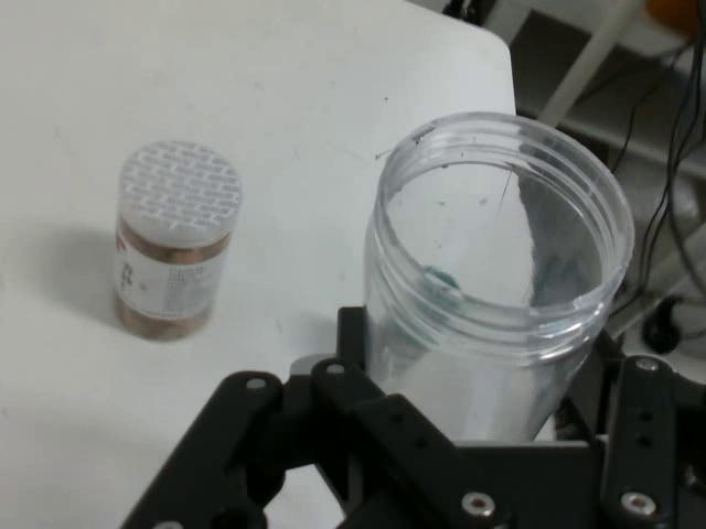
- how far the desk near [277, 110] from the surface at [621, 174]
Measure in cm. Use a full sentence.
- The segment joining the desk near [277, 110] and the surface at [621, 174] has a length of 113.4 cm.
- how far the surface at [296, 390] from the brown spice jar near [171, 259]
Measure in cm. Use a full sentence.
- The segment joining the surface at [296, 390] and the brown spice jar near [171, 259] has a length of 22.9 cm.
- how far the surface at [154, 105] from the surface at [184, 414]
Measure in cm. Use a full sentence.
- The segment joining the surface at [154, 105] and the surface at [184, 414] has a length of 26.6 cm.
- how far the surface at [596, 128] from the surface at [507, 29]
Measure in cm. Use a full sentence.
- The segment joining the surface at [596, 128] and the surface at [507, 29] has a length of 27.6 cm.
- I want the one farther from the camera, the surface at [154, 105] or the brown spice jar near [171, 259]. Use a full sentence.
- Of the surface at [154, 105] and the brown spice jar near [171, 259], the one with the larger depth is the surface at [154, 105].
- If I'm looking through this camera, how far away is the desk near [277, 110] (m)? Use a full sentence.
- The camera sees the desk near [277, 110] at a depth of 0.585 m.
